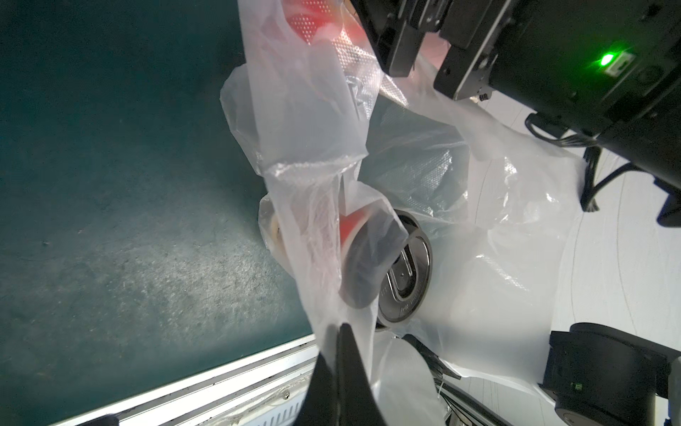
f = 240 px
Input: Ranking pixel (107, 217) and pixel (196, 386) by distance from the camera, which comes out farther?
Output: Pixel (196, 386).
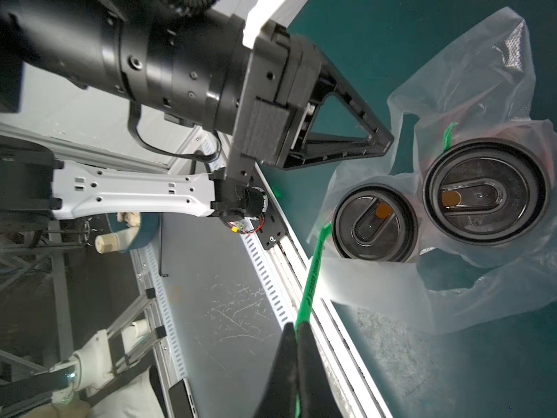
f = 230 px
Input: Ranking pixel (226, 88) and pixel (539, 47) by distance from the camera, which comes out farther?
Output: Pixel (539, 47).
